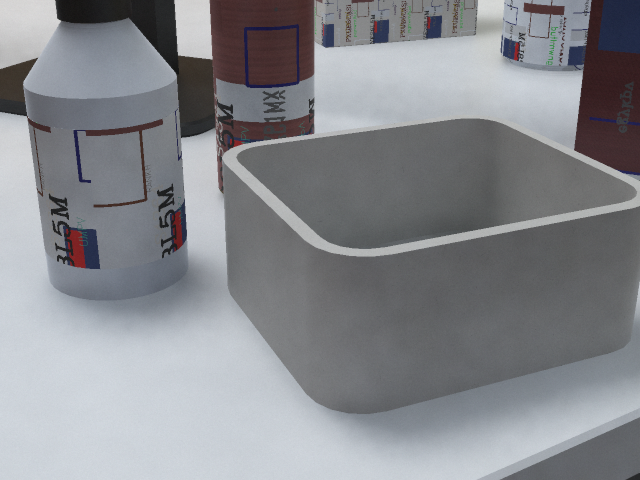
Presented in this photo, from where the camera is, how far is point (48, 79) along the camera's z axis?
37.0 cm

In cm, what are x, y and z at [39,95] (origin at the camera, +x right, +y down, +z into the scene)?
(-11.1, -5.7, 37.1)

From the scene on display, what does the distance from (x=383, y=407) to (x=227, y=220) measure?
0.112 metres

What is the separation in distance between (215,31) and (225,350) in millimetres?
182

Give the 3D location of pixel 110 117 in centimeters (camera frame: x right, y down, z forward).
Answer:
(-8.3, -4.8, 36.9)

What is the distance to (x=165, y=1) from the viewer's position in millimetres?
687

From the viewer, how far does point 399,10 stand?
860 millimetres

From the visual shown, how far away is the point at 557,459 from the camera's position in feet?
1.010

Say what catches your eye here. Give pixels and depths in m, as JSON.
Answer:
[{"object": "bottle", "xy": [107, 156], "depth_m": 0.375}]

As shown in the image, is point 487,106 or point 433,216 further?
point 487,106

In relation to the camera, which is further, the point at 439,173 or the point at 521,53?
the point at 521,53

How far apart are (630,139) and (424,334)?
0.265 m

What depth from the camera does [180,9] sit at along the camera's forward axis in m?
1.023

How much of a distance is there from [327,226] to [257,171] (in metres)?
0.046

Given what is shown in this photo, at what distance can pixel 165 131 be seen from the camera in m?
0.388

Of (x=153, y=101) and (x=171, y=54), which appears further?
(x=171, y=54)

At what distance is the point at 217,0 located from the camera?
18.11 inches

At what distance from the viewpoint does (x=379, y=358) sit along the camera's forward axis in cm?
31.6
